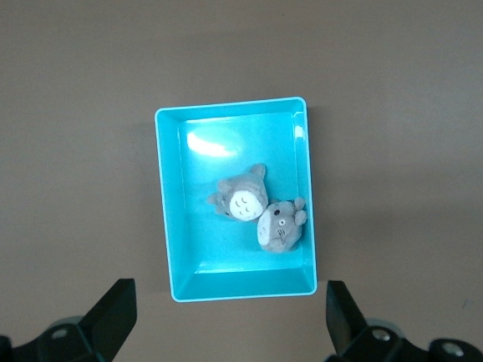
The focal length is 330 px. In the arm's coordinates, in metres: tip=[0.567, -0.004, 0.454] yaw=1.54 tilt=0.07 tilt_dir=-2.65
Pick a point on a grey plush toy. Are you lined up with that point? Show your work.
Grey plush toy: pixel (281, 221)
Spot straight below the gripper: (254, 206)
Gap right in the image ≈ 0.045 m
Gap up in the image ≈ -0.026 m
Image right, in the arm's axes = (cos(yaw), sin(yaw)) = (cos(1.54), sin(1.54)) = (0.031, 1.000)
Image up, in the arm's axes = (-sin(yaw), cos(yaw)) = (-1.000, 0.031)
Move = gap right × image right + gap up × image up = 0.045 × (0.031, 1.000) + (-0.026) × (-1.000, 0.031) = (0.027, 0.044) m
Goal = tip + move = (0.567, -0.004) + (0.027, 0.044) = (0.594, 0.040) m
Length of the move = √(0.027² + 0.044²) = 0.052 m
Lined up (within 0.02 m)? 0.052 ≥ 0.02, so no
